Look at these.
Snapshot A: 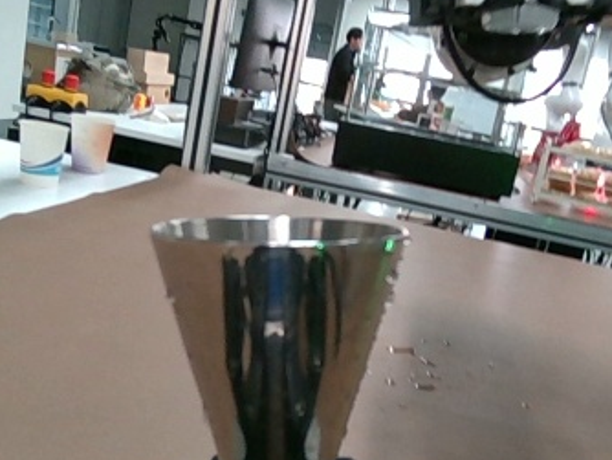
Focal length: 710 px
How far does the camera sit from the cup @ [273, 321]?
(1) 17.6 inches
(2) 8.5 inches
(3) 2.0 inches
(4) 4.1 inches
(4) 4.1 inches
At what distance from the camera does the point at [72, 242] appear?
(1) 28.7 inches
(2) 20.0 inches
(1) 28.7 inches
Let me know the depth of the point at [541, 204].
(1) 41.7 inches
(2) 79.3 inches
(2) 79.3 inches
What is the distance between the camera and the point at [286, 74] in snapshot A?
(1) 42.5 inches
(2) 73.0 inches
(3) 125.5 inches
(2) 73.0 inches
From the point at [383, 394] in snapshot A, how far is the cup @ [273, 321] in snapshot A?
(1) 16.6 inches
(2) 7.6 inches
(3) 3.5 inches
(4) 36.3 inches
(1) 16.6 inches
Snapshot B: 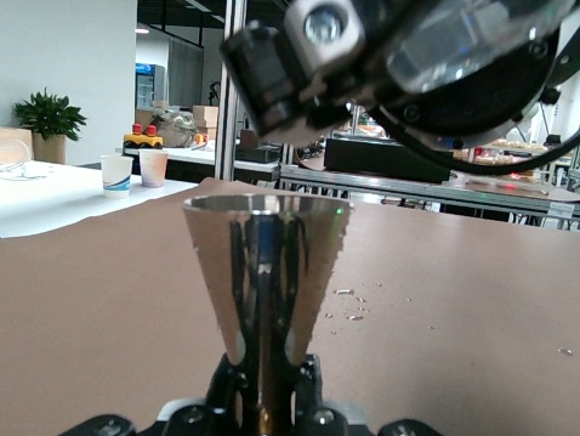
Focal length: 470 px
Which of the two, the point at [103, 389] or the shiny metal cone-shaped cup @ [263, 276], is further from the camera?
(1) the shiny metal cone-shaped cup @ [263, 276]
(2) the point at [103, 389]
(2) the point at [103, 389]
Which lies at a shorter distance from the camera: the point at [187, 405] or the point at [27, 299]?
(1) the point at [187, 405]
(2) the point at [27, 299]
(1) the point at [187, 405]
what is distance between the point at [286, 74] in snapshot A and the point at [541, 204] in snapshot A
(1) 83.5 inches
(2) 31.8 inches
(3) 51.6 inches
(2) 31.8 inches
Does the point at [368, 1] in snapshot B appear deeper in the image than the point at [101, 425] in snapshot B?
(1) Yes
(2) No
(1) Yes
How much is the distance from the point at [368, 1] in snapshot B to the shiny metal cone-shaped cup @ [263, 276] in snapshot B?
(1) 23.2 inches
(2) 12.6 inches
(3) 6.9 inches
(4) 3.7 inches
(4) 3.7 inches
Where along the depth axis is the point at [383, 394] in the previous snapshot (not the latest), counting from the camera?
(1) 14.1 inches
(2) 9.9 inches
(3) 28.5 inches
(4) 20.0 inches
(4) 20.0 inches
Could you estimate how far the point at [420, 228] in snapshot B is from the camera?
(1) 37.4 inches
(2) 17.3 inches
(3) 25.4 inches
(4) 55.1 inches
(1) 37.4 inches
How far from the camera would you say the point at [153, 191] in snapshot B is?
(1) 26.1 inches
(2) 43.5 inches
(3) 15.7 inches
(2) 43.5 inches
